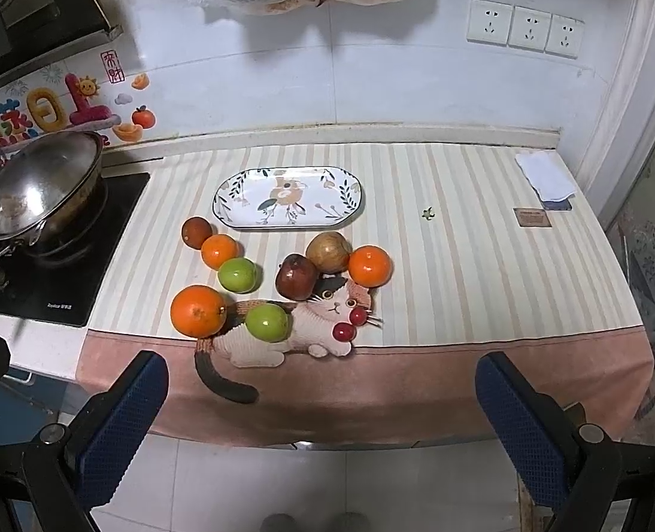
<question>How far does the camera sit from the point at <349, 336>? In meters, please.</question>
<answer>The point at <349, 336> sits about 0.516 meters away.</answer>
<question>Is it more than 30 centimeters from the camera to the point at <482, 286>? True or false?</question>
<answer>true</answer>
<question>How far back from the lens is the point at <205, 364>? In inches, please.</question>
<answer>The point at <205, 364> sits about 20.1 inches away.</answer>
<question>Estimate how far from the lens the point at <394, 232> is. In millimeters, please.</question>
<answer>Somewhere near 637 millimeters.</answer>
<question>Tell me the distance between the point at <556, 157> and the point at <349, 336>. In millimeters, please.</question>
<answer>I'd say 669 millimeters.</answer>
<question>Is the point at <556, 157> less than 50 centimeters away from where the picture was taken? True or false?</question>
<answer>false</answer>
